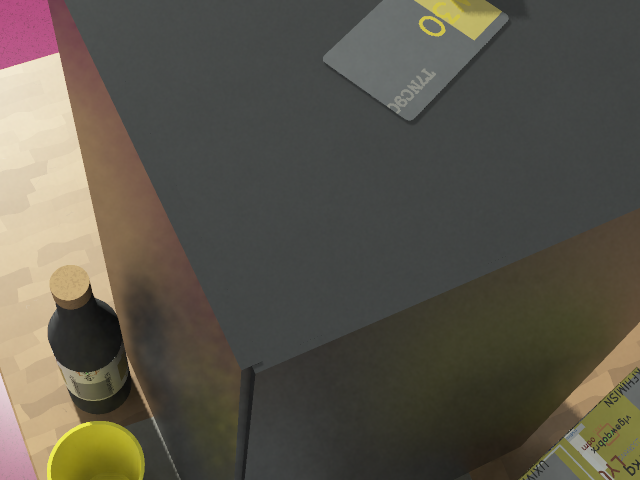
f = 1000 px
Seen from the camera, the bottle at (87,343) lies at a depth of 816 millimeters.
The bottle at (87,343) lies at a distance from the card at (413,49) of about 443 millimeters.
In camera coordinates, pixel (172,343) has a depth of 587 millimeters.
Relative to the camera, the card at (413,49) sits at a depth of 485 millimeters.
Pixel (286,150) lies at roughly 452 millimeters from the camera.
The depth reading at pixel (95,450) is 877 millimeters.
